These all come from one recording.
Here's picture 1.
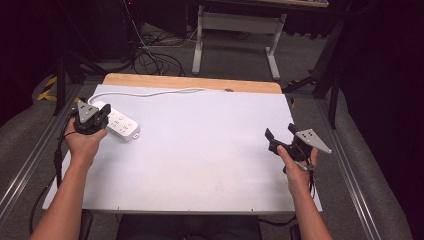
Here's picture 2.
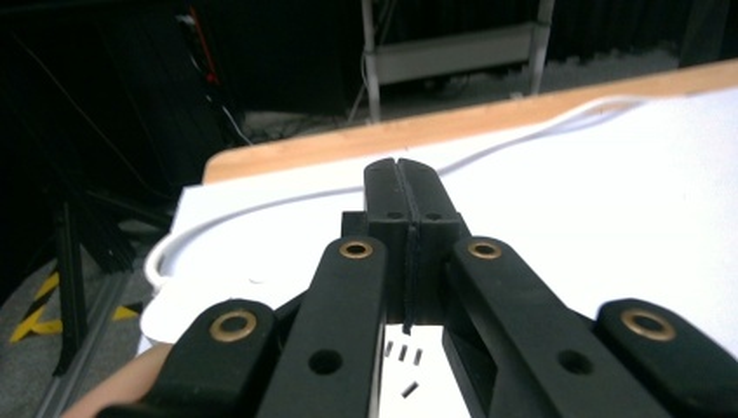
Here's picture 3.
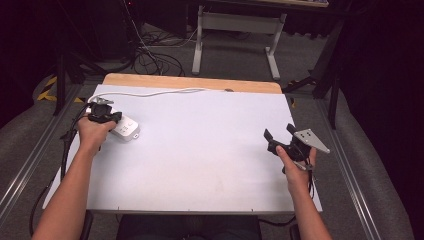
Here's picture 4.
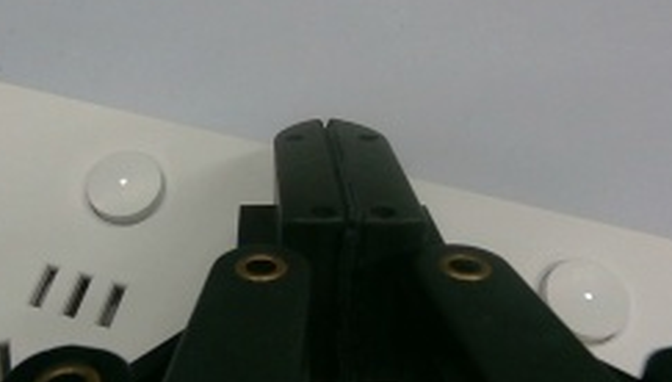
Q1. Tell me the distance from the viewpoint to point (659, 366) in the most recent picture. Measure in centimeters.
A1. Close to 6.4 cm.

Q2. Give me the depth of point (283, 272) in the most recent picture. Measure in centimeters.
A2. Its depth is about 7.3 cm.

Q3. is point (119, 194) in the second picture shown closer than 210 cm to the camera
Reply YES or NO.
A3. YES

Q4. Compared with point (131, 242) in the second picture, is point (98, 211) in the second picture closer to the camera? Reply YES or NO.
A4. YES

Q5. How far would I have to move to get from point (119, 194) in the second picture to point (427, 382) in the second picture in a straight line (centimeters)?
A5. That's roughly 136.3 cm.

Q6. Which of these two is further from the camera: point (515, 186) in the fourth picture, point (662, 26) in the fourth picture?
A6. Farther: point (662, 26) in the fourth picture

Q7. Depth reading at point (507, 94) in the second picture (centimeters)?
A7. That's 204.2 cm.

